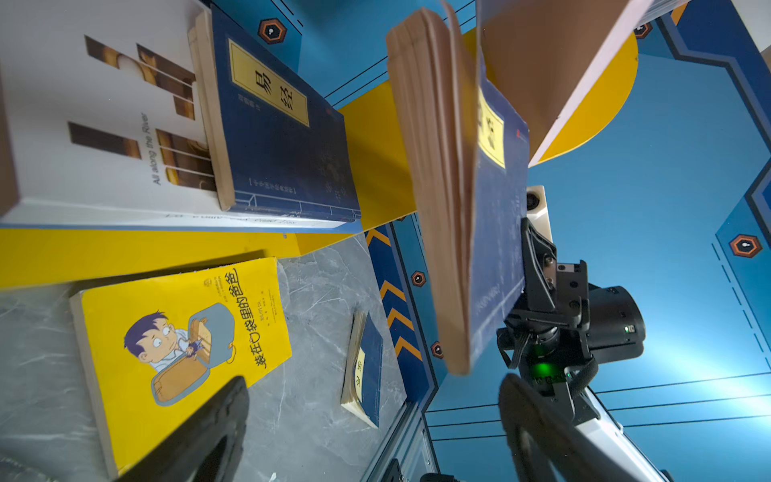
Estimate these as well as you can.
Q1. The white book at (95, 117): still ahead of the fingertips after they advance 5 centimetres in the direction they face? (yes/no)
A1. yes

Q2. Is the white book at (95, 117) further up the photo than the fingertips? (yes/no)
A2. yes

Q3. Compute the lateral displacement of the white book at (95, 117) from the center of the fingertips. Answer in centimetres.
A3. left: 13.7 centimetres

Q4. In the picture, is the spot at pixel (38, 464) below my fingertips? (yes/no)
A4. yes

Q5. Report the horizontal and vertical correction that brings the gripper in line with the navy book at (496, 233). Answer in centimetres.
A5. right: 6.9 centimetres; up: 2.2 centimetres

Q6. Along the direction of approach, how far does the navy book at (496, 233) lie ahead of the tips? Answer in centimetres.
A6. 7.2 centimetres

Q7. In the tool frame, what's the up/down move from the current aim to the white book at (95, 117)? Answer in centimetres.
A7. up: 7.7 centimetres

